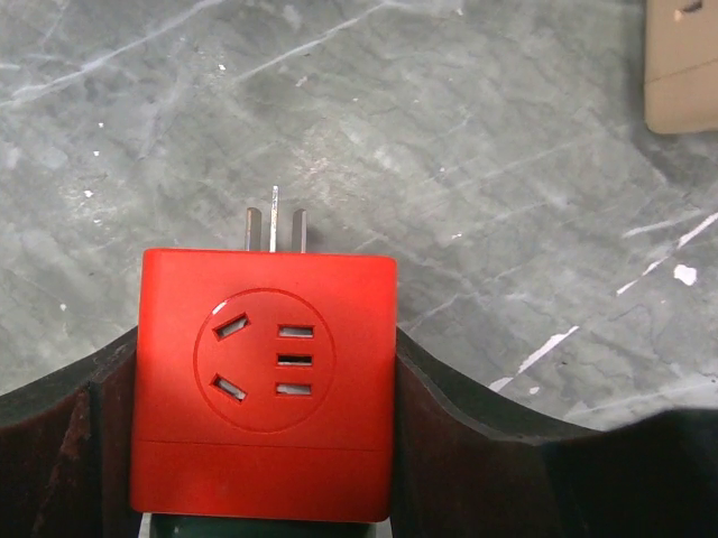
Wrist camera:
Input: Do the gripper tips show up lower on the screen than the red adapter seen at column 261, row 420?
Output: No.
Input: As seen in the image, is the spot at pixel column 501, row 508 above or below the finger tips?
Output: The spot at pixel column 501, row 508 appears below the finger tips in the image.
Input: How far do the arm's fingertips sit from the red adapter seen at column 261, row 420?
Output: It measures 49 millimeters.
